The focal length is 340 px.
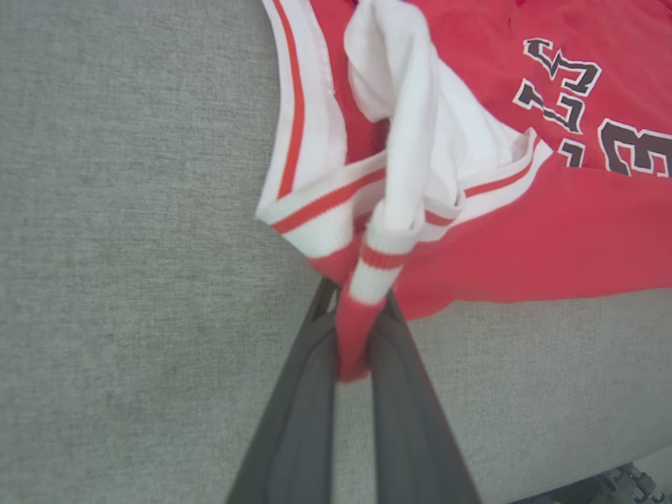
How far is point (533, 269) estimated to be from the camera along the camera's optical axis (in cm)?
17.4

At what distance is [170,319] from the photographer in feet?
0.46

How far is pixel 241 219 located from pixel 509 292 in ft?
0.44

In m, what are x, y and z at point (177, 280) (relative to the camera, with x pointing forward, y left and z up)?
(0.141, 0.062, -0.011)

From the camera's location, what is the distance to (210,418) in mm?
143

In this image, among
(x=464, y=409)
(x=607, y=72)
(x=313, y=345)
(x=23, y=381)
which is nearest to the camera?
(x=313, y=345)

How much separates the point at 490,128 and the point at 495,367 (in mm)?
122

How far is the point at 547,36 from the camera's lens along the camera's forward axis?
0.19 metres

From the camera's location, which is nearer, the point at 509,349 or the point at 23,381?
the point at 23,381

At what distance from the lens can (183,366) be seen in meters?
0.14

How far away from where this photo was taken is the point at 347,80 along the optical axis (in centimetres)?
14.6

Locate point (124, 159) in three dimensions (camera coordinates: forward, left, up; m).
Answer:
(0.139, 0.082, 0.036)

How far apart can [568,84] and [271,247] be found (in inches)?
7.92

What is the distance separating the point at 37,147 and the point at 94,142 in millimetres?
19

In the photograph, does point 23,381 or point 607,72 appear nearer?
point 23,381

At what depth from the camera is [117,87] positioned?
0.464ft

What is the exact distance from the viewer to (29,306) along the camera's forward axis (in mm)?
129

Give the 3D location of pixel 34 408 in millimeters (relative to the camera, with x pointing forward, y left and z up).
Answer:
(129, 107, -56)

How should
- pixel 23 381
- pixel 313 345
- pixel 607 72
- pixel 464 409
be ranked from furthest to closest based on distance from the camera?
pixel 607 72 > pixel 464 409 > pixel 23 381 > pixel 313 345

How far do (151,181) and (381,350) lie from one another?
0.384 ft

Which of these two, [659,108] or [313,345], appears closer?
[313,345]

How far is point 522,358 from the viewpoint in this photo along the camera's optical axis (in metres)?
0.18

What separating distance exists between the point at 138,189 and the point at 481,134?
14.1cm
